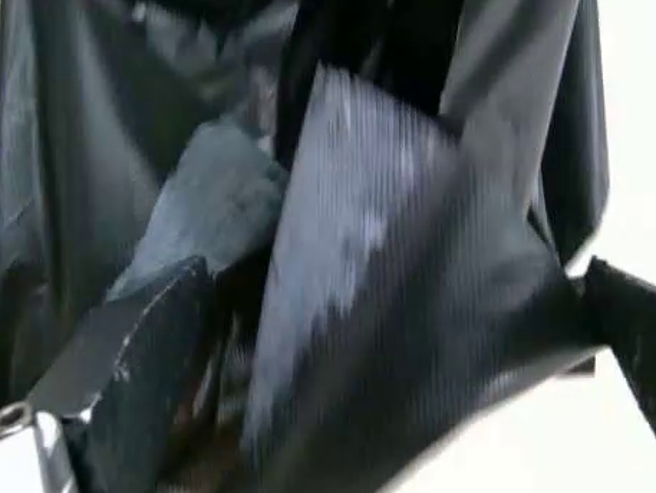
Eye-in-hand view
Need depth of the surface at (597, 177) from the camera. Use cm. About 25 cm from the camera.
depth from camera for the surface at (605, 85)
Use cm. Maybe 28 cm.
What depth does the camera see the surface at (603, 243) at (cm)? Around 29 cm.
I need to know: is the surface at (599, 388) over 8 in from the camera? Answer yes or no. Yes.
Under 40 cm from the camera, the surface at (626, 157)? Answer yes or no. Yes.
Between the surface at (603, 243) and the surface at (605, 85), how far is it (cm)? They're about 7 cm apart.
